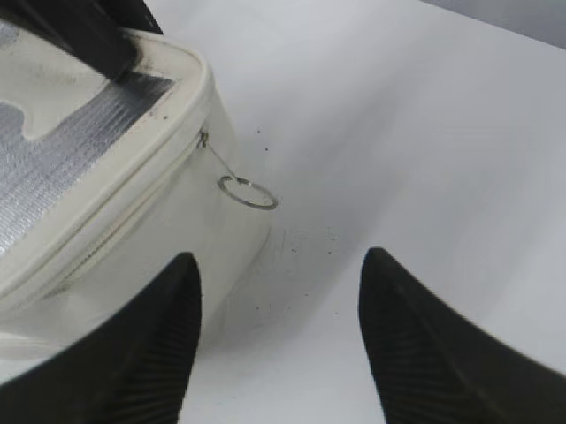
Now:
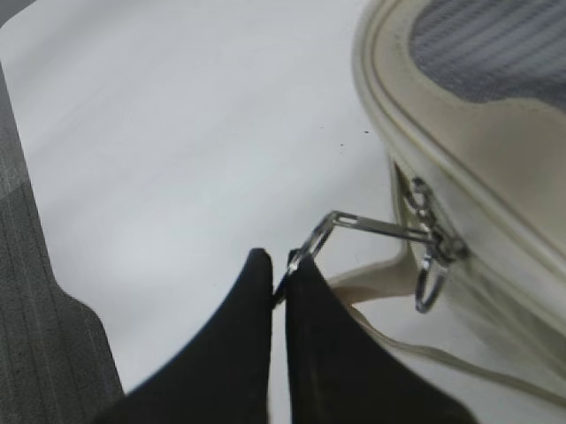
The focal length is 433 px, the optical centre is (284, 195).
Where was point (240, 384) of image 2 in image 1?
on the gripper
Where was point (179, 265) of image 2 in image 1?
out of view
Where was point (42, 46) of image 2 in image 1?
out of view
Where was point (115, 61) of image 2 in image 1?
out of view
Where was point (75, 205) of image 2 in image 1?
out of view
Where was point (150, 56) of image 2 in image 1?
out of view
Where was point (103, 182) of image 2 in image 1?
out of view
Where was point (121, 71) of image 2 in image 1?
out of view
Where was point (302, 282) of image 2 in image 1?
on the gripper
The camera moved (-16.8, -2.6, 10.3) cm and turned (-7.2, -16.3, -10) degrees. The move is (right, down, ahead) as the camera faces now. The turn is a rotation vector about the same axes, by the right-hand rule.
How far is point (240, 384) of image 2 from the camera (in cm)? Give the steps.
In image 1: it moves with the camera, so can't triangulate
Estimated depth ~ 6.3 cm
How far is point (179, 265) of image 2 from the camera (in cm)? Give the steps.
In image 1: out of view, so can't triangulate
Estimated depth ~ 25.0 cm
